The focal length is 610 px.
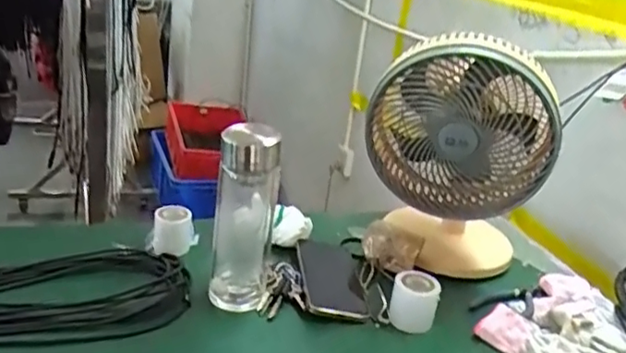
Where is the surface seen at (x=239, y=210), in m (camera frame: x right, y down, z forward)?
(-0.099, 0.045, 0.825)

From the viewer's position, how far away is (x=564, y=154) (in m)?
1.052

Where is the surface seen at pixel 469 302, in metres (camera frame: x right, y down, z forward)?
(0.199, 0.160, 0.781)

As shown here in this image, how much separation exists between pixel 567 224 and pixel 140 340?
78.8 centimetres

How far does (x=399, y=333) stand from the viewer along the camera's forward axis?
714 mm

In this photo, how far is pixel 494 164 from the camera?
785mm

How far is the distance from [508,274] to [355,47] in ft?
4.220

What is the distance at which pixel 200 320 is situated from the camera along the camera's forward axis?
66.9 cm

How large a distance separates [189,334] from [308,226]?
25.7 cm

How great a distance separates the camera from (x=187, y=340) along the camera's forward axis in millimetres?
648

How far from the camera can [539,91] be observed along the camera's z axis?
70.6cm

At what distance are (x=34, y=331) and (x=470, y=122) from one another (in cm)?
52.4

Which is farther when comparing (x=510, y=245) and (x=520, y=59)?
(x=510, y=245)

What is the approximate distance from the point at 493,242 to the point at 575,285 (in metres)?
0.121

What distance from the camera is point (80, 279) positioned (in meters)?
0.716

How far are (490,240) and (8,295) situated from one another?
0.627 metres

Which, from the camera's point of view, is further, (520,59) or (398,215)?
(398,215)

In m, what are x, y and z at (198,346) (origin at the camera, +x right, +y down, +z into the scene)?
(-0.121, 0.178, 0.646)

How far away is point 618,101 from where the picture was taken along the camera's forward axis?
1001 millimetres

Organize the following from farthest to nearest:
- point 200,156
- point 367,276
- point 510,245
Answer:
point 200,156 → point 510,245 → point 367,276

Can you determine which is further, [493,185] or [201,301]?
[493,185]

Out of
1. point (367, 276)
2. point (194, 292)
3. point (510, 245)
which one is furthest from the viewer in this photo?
point (510, 245)

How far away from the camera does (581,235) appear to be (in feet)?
3.610
